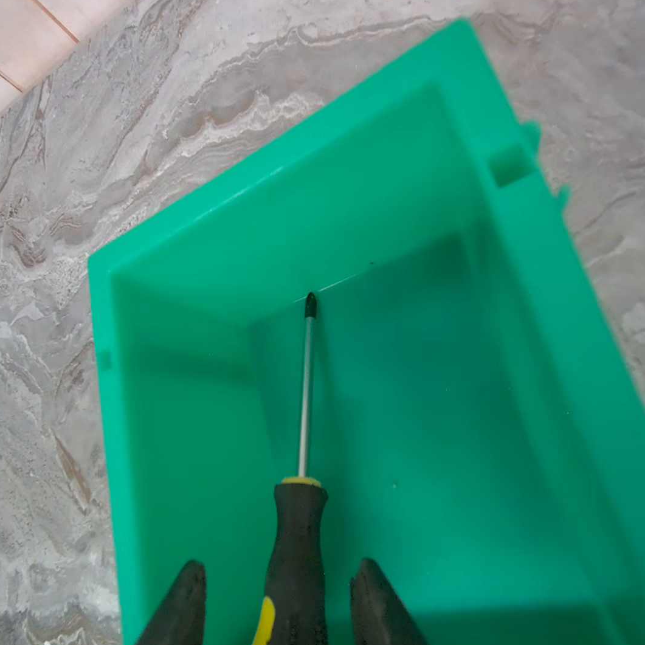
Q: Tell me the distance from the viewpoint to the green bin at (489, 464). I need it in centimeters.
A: Around 14.0 cm.
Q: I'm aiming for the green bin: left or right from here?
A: Right.
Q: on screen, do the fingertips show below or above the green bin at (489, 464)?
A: Below.
